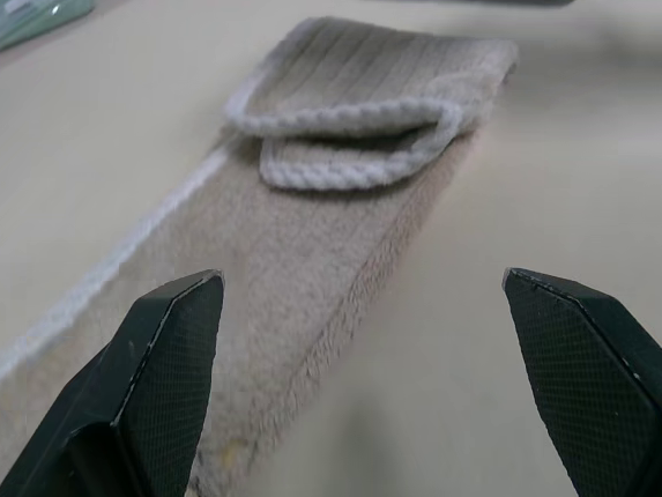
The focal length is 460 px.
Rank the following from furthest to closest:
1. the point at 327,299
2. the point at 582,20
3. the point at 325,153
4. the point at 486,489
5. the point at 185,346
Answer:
1. the point at 582,20
2. the point at 325,153
3. the point at 327,299
4. the point at 486,489
5. the point at 185,346

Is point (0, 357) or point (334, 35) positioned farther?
point (334, 35)

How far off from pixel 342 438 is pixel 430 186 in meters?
0.11

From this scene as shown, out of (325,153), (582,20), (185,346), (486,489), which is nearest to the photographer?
(185,346)

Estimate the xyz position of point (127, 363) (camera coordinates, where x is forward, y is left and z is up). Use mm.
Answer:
(63, 28, -16)

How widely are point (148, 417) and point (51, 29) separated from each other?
0.53 metres

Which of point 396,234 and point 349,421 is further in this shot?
point 396,234

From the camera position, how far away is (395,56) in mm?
248

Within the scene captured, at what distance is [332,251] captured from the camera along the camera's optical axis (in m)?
0.18

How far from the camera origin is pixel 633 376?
0.06m

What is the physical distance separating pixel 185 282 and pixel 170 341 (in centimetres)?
2.1

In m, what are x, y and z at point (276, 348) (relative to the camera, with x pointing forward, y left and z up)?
(0.152, 0.018, -0.033)

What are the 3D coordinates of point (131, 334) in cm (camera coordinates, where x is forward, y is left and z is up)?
(6.8, 3.0, -1.3)

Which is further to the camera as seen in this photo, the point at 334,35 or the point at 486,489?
the point at 334,35

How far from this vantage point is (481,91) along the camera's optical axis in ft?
0.73

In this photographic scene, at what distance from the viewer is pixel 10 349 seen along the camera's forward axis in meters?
0.17

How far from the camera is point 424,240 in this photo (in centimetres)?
17.9

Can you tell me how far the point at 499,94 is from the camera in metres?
0.24

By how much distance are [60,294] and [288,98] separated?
0.476 feet

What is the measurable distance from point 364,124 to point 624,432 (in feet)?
0.55

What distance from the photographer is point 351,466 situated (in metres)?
0.13

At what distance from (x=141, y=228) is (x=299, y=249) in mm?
79

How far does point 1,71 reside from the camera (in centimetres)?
39.6
